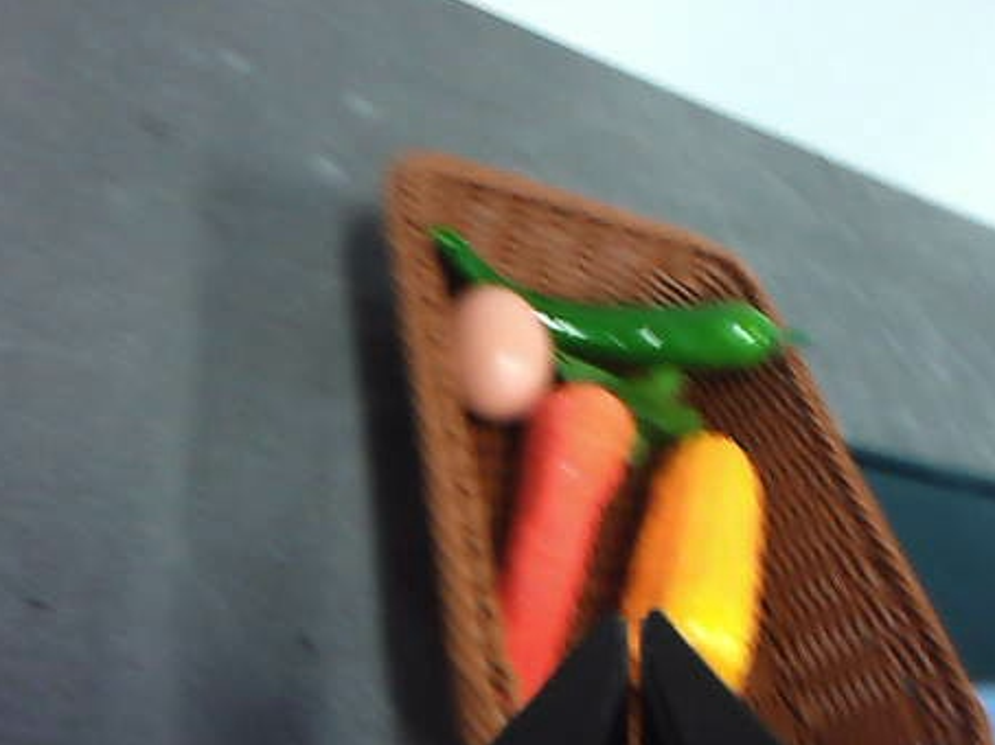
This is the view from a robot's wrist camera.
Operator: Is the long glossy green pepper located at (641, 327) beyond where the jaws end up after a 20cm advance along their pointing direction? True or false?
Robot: True.
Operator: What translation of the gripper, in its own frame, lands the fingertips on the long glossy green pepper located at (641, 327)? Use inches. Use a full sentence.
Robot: In the gripper frame, the offset from the fingertips to the long glossy green pepper located at (641, 327) is 0.1in to the right, 2.3in down and 13.1in forward.
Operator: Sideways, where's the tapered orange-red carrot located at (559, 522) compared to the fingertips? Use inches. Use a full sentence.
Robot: The lateral shift required before the jaws line up with the tapered orange-red carrot located at (559, 522) is 1.1in to the left.
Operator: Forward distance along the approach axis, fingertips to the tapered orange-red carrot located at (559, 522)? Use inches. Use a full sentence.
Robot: The fingertips would draw even with the tapered orange-red carrot located at (559, 522) after a forward move of 8.1in.
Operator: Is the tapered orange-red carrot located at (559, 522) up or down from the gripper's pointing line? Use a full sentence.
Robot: In the end effector's frame, the vertical direction toward the tapered orange-red carrot located at (559, 522) is down.
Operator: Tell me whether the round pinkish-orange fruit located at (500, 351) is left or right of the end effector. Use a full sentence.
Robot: The lateral correction needed for the round pinkish-orange fruit located at (500, 351) is to the left.
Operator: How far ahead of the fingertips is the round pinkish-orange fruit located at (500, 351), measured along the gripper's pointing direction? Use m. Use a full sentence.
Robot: Ignoring sideways offset, the round pinkish-orange fruit located at (500, 351) is ahead of the fingertips along the gripper's pointing direction by 0.264m.
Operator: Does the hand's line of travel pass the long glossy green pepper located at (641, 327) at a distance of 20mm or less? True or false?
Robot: False.
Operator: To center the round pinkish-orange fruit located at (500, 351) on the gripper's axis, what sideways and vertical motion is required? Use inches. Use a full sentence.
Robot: To line the gripper up with the round pinkish-orange fruit located at (500, 351) in its own frame, it should move 2.1in to the left and 1.8in down.
